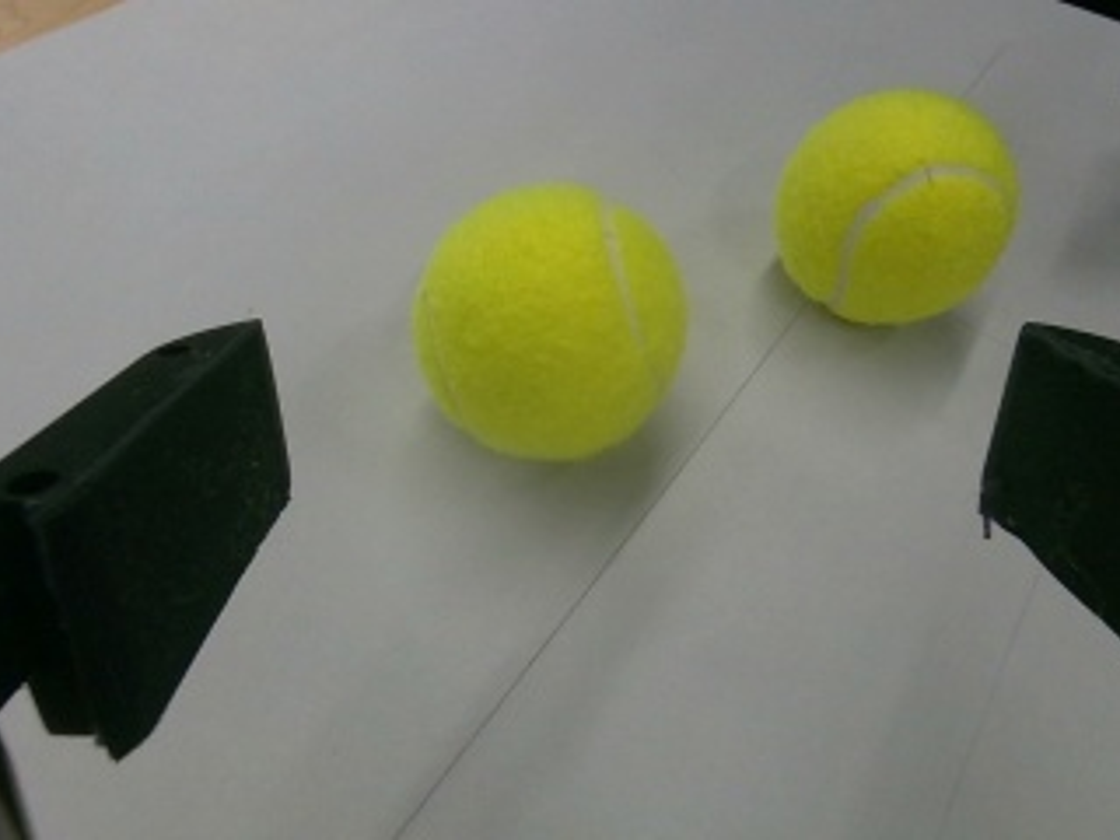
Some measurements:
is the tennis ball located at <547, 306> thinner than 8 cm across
Yep.
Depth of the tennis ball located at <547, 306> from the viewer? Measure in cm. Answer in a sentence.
Judging by eye, the tennis ball located at <547, 306> is 15.9 cm from the camera.
